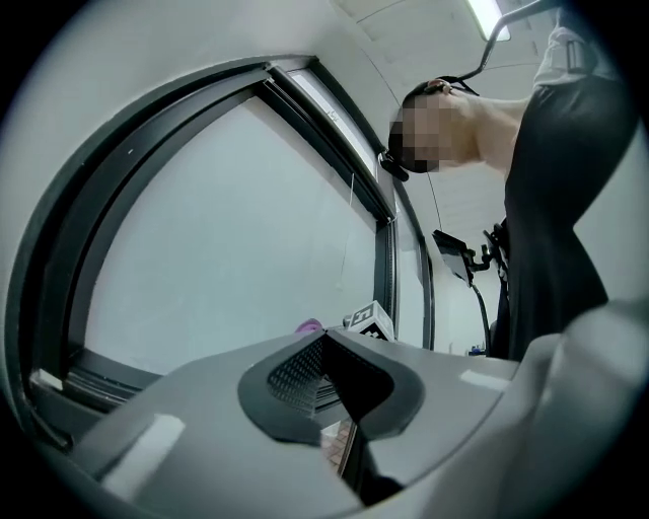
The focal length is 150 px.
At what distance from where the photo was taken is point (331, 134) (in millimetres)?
419

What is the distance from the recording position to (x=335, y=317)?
18.31 inches

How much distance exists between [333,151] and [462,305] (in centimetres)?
298.5

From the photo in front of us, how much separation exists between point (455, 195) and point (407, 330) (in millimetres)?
1597

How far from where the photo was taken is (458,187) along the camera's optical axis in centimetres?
128.0

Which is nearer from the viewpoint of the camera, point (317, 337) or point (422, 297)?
point (317, 337)

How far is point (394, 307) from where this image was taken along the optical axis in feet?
2.056

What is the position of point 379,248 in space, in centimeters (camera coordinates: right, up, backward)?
(26.9, 4.8, -72.7)

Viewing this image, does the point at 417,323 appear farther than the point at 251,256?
Yes

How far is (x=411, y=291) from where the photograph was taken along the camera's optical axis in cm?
128.8

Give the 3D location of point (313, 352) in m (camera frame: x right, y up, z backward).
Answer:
(-0.007, -0.060, -0.089)

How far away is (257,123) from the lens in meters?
0.320

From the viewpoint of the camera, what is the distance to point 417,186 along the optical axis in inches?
56.58

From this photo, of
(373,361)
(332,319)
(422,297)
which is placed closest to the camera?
(373,361)

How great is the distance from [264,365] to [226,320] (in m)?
0.246

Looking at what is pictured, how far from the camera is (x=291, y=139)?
408mm

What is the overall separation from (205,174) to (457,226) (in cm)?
265.0

